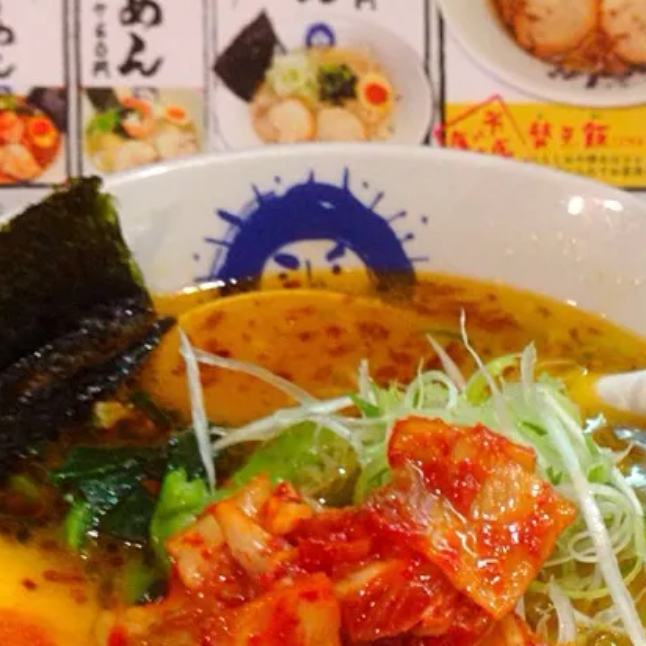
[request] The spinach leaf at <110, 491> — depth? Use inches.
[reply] 14.6 in
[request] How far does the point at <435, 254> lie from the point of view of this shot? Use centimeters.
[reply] 40.4 cm
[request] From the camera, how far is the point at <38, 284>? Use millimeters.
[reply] 375 mm
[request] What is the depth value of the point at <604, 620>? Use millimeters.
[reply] 353 mm
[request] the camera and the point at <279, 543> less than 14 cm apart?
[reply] No
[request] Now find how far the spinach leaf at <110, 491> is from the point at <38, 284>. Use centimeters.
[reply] 4.5 cm
